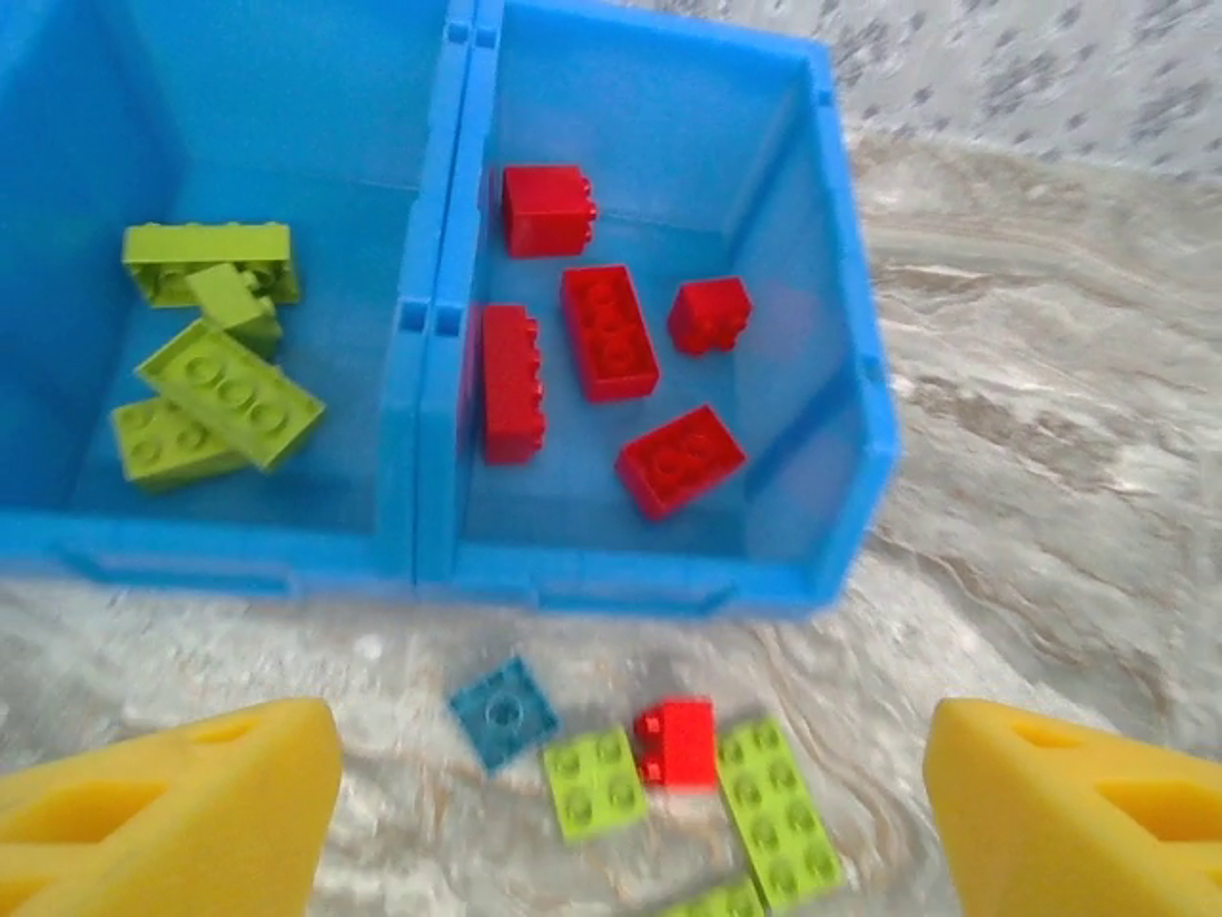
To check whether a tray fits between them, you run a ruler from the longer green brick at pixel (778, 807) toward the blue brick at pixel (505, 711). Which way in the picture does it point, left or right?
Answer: left
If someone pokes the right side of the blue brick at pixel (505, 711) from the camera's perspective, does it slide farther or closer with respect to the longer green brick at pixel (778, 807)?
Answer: farther
